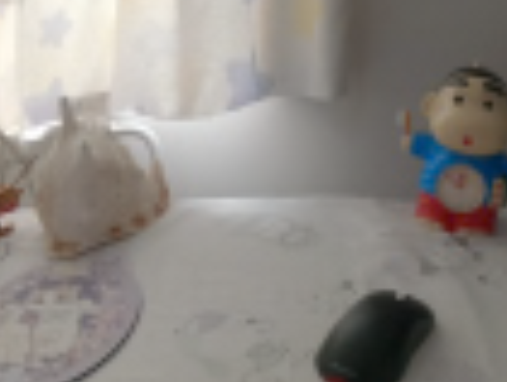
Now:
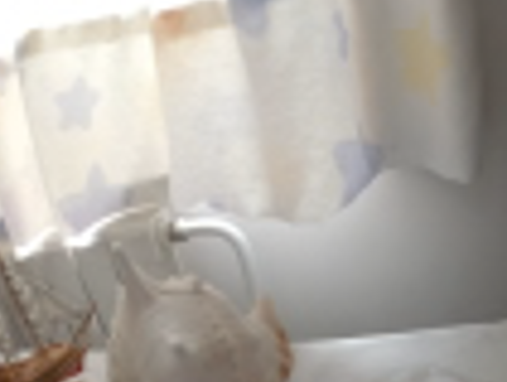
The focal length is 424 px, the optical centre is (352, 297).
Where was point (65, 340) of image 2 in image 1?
[9, 182]
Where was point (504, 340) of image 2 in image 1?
[335, 206]
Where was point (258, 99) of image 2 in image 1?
[181, 27]
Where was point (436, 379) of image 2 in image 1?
[270, 219]
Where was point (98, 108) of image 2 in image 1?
[70, 34]
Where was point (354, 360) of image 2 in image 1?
[213, 209]
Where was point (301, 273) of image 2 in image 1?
[199, 177]
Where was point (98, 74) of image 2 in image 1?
[76, 9]
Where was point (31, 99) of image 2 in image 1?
[24, 20]
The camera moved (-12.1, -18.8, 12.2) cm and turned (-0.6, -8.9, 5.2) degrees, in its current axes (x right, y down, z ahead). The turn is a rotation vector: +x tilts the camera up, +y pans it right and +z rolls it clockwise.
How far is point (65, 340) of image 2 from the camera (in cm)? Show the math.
Same point in image 1: (9, 182)
Lens distortion: too large to triangulate
Estimated depth ≈ 40.8 cm
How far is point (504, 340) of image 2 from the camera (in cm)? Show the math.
Same point in image 1: (335, 206)
Lens distortion: too large to triangulate
Estimated depth ≈ 47.1 cm
